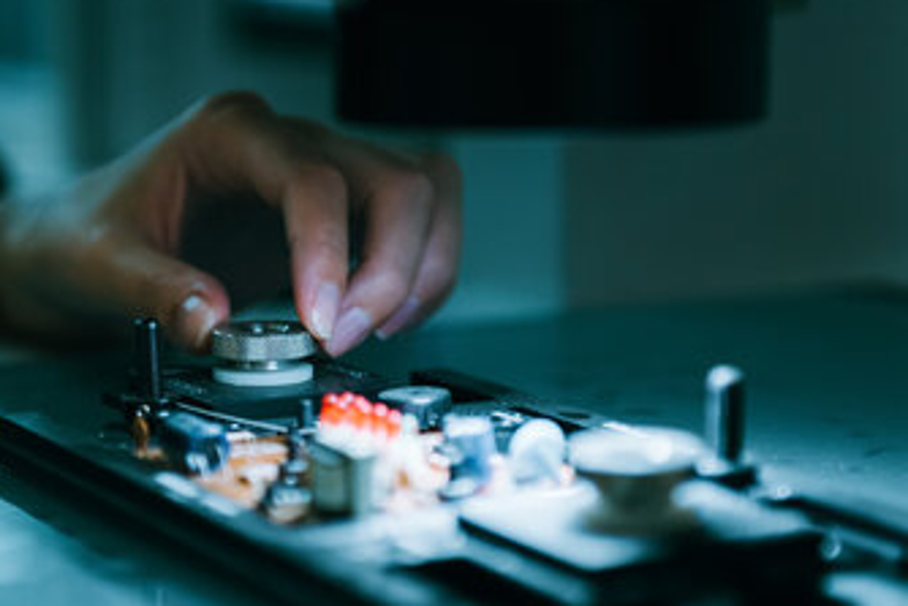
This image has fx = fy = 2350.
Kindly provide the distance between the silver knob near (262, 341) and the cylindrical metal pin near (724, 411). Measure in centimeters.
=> about 14.3 centimetres
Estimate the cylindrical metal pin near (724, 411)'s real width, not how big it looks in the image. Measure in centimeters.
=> about 1.0 centimetres
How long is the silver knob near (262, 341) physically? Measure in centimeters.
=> about 2.9 centimetres
